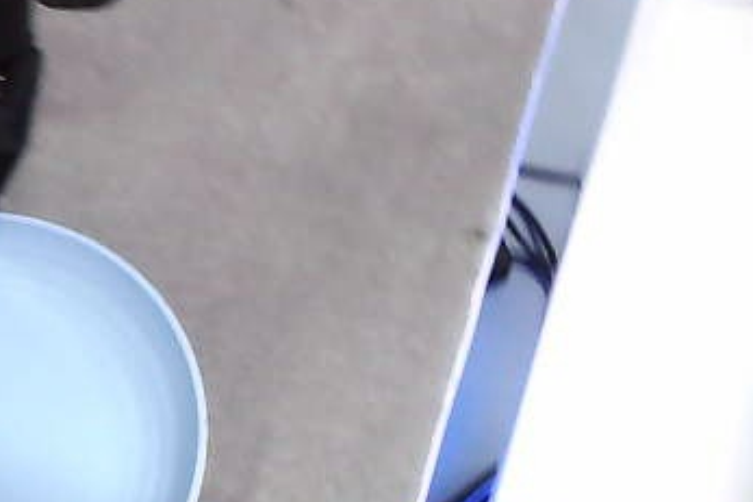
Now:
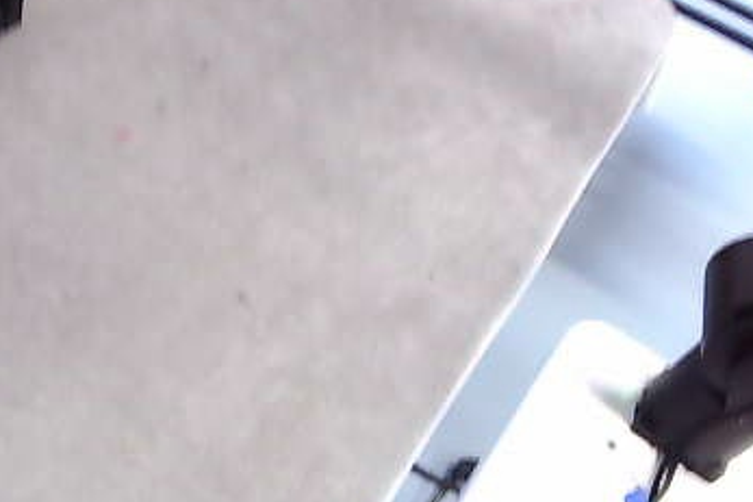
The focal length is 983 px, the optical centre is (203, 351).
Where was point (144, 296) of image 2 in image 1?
[182, 39]
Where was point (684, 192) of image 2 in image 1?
out of view
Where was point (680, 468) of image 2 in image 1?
out of view
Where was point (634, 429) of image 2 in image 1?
out of view
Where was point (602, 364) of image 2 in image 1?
out of view
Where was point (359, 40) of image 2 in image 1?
out of view
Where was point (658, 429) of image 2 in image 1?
out of view
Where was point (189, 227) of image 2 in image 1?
out of view
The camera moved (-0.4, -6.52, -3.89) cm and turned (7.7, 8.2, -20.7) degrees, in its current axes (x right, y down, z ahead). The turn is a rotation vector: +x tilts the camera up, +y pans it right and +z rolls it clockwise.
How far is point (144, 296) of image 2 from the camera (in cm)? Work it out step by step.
Same point in image 1: (182, 39)
Lens distortion: small
Without the rotation = (182, 39) rotated by (-7.7, -8.2, 20.7) degrees = (132, 163)
Shift in y = 163 - 296 = -133 px
Pixels from centre = 163 - 351 = -188 px
Depth = (focal length * move down - pixels from centre * move ahead) / shift = (983 * (-6.52) - (-188) * (-3.89)) / (-133) = (-6409.16 - 731.32) / (-133) = -7140.48 / (-133) = 53.7 cm
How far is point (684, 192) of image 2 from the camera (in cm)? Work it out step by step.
Same point in image 1: out of view, so can't triangulate
Depth by eye ~ 185.6 cm
